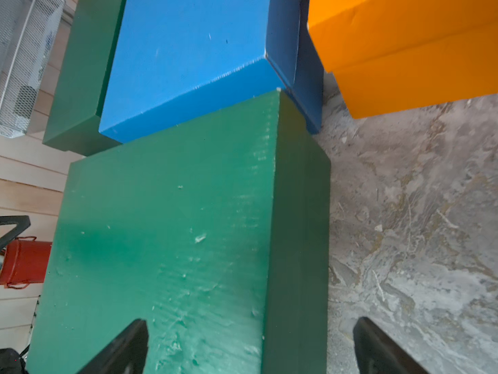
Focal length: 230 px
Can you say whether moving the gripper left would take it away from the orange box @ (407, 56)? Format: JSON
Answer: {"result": true}
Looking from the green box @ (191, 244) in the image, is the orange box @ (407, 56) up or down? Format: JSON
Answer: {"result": "up"}
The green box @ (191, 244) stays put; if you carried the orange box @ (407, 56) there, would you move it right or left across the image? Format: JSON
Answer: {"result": "left"}
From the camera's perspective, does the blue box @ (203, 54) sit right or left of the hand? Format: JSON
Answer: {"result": "left"}
